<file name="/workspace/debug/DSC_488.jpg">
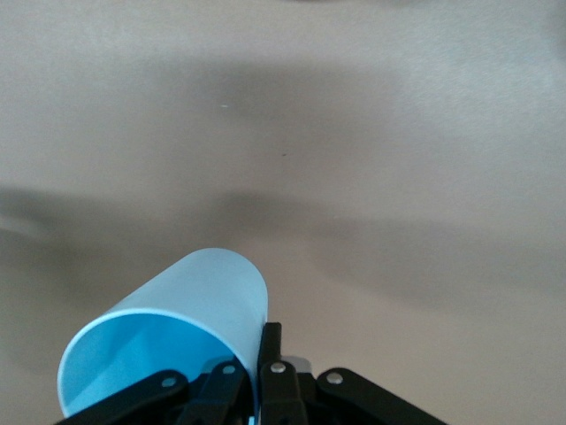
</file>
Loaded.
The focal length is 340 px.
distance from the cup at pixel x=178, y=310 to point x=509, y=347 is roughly 0.292 meters
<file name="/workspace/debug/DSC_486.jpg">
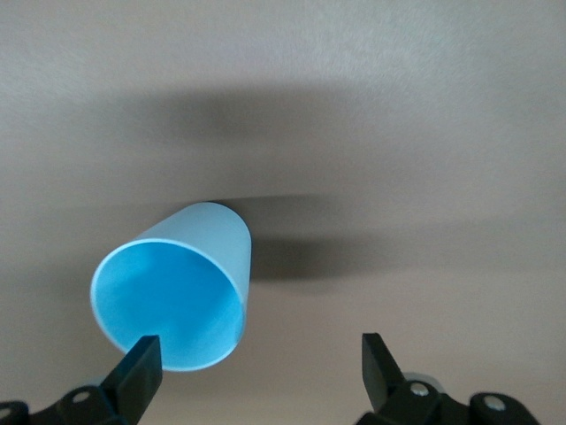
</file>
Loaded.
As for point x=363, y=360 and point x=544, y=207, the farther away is point x=544, y=207.
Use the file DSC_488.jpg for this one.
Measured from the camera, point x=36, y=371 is 0.441 meters away.
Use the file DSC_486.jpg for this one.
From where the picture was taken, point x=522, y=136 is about 0.198 meters away.
